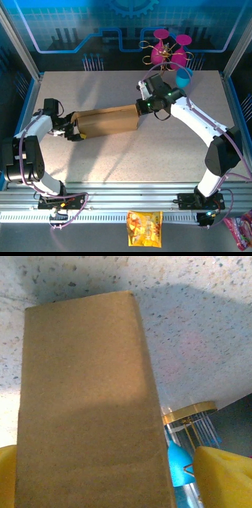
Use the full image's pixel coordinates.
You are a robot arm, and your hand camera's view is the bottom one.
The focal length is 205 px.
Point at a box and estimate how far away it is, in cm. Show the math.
Pixel: (88, 413)
Edge pixels: (20, 399), (158, 399)
Size in the image = 158 - 20 = 138 px
Actual size ~ 5.1 cm
Distance from the camera = focal length * actual size / size in the image = 205 * 5.1 / 138 = 7.6 cm
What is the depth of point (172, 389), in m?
0.308
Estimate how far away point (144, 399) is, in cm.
7.2
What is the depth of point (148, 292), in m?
0.120
